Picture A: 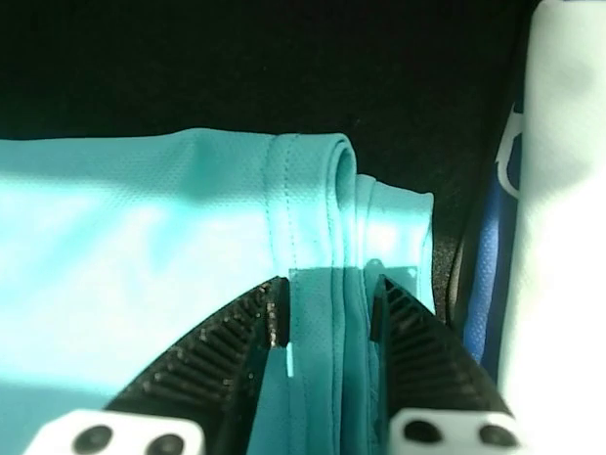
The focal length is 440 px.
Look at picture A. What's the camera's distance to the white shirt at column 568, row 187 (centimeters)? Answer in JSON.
{"answer_cm": 11.7}
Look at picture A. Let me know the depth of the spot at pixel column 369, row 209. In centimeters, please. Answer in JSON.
{"answer_cm": 14.4}
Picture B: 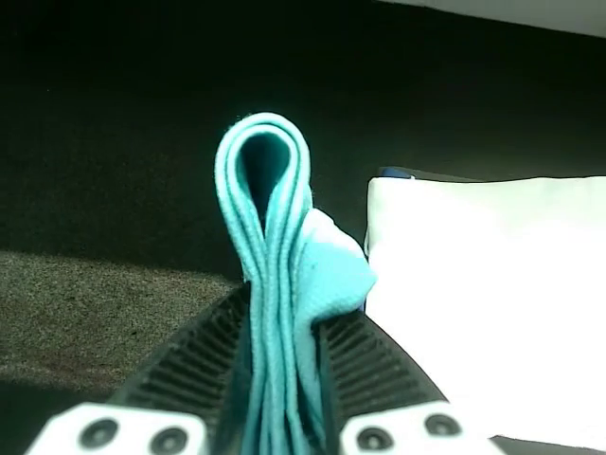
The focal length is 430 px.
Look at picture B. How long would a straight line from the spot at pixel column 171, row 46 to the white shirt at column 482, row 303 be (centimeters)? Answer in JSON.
{"answer_cm": 29.0}
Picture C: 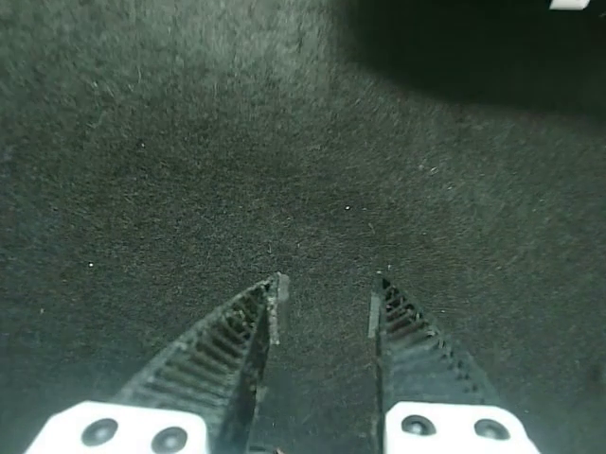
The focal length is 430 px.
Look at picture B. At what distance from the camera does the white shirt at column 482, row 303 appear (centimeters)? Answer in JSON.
{"answer_cm": 24.5}
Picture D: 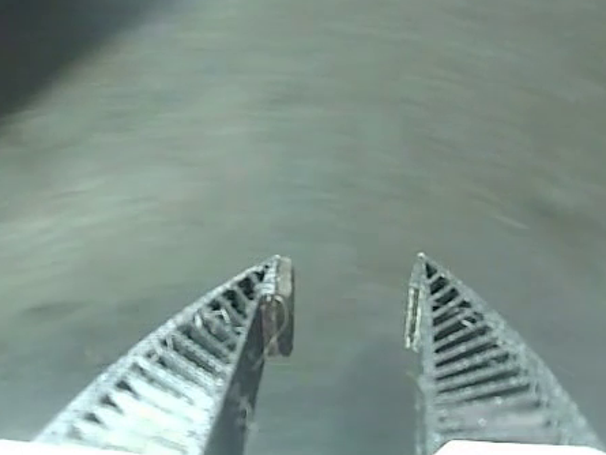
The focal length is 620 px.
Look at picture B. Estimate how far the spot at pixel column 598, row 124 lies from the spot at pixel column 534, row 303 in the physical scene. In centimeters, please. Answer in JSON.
{"answer_cm": 18.4}
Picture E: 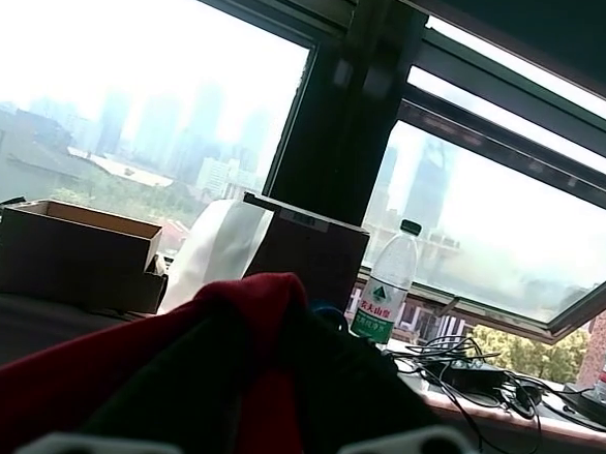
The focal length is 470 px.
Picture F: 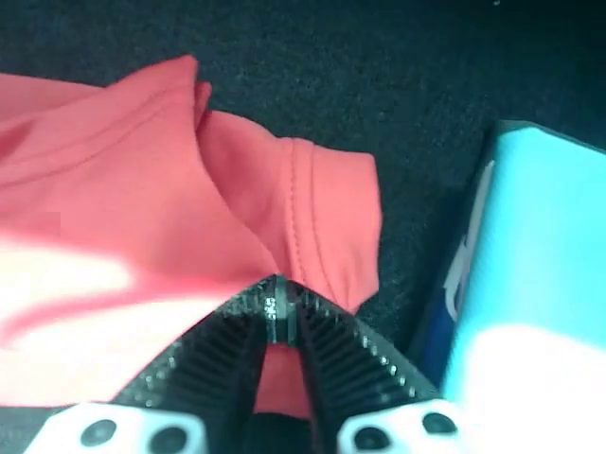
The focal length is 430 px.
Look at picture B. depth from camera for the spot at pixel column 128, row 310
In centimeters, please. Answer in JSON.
{"answer_cm": 29.6}
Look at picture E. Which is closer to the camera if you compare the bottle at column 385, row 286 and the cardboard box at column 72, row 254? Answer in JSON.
{"answer": "cardboard box"}
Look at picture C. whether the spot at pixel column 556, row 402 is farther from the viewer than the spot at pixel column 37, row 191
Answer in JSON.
{"answer": true}
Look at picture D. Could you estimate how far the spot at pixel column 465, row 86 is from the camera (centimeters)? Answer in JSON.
{"answer_cm": 17.7}
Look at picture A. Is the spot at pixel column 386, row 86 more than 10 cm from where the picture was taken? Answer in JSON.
{"answer": true}
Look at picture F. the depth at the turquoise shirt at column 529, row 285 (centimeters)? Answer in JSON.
{"answer_cm": 11.3}
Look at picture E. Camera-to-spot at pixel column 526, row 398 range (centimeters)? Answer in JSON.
{"answer_cm": 79.1}
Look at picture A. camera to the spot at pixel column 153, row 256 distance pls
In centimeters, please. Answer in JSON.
{"answer_cm": 14.7}
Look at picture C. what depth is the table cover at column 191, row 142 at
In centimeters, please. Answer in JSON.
{"answer_cm": 19.0}
